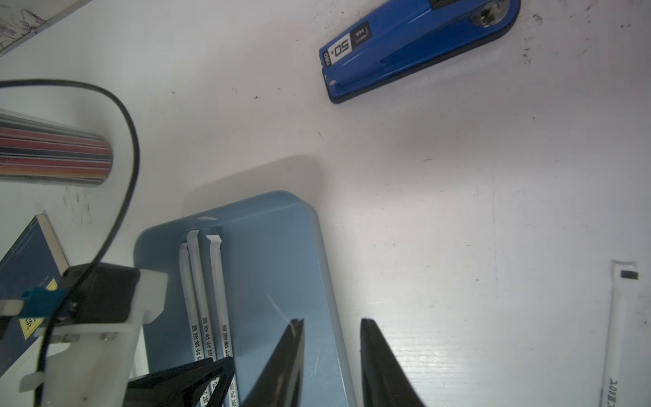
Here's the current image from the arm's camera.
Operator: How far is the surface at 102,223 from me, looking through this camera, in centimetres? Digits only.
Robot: 27.8
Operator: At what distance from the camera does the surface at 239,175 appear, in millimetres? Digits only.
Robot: 232
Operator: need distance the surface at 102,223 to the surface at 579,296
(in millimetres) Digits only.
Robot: 469
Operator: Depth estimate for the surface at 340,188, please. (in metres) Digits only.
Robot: 0.206
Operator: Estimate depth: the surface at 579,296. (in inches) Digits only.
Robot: 6.4
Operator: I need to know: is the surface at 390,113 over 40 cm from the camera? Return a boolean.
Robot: False
